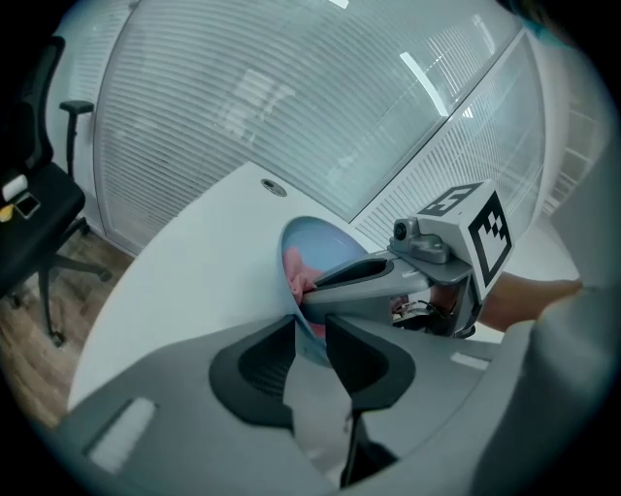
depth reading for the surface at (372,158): 39.8 centimetres.
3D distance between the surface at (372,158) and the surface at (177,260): 51.4 centimetres.
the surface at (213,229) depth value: 14.2 centimetres.
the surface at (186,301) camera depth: 8.4 centimetres.
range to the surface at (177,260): 9.5 centimetres.
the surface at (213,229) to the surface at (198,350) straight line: 12.9 centimetres.
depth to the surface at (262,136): 33.5 centimetres.
